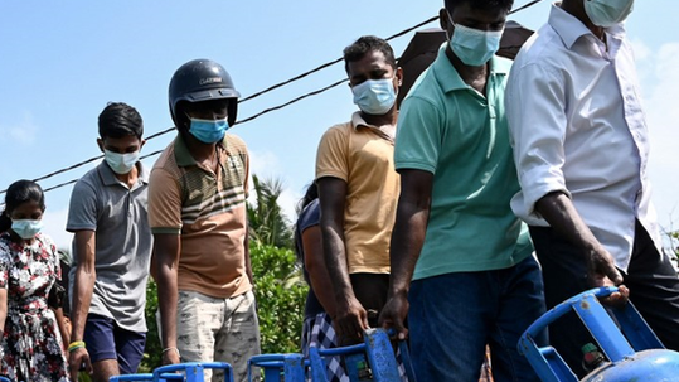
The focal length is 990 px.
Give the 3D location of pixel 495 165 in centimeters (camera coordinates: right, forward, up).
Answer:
(59, 387, 9)

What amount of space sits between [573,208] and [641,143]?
0.43 m

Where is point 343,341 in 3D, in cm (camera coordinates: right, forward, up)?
(2, 385, -58)

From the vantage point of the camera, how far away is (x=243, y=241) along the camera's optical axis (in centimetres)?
506

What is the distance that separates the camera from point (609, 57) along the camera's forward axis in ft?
12.0

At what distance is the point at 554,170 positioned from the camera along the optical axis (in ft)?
11.1

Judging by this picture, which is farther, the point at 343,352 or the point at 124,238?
the point at 124,238

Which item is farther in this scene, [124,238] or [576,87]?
[124,238]

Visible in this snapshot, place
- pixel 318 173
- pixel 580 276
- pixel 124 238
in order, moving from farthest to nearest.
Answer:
pixel 124 238, pixel 318 173, pixel 580 276

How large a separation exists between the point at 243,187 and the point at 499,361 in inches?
73.0

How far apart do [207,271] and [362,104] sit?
110 centimetres

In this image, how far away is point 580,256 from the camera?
3.38 m

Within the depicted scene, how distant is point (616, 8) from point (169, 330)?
2354 mm

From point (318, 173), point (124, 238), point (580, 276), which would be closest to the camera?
point (580, 276)

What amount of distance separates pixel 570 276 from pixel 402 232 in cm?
61

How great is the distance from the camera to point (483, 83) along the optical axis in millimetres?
4024

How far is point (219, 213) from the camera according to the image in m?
4.92

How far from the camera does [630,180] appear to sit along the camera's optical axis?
3.52m

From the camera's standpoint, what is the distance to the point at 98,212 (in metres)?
5.45

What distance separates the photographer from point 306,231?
5.02 meters

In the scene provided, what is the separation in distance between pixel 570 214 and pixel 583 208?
0.24 m

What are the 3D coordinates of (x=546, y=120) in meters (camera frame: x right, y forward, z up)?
(0.69, 3.46, 0.24)
